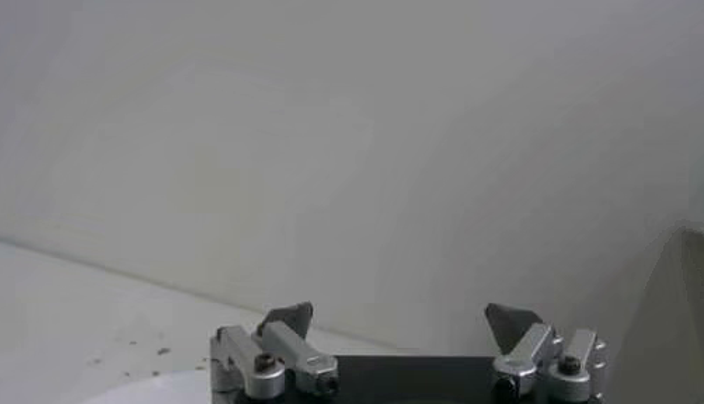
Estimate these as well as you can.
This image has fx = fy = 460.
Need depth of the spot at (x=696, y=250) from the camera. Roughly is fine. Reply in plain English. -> The image puts the spot at (x=696, y=250) at a depth of 0.58 metres.
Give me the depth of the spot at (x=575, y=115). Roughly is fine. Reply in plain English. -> The spot at (x=575, y=115) sits 0.56 metres from the camera.
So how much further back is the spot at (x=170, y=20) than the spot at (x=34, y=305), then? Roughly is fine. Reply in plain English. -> The spot at (x=170, y=20) is farther from the camera than the spot at (x=34, y=305) by 0.10 metres.
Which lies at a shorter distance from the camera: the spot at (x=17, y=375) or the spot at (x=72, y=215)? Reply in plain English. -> In the comparison between the spot at (x=17, y=375) and the spot at (x=72, y=215), the closer to the camera is the spot at (x=17, y=375).
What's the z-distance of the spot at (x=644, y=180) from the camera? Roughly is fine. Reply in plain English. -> The scene depth at the spot at (x=644, y=180) is 0.57 metres.
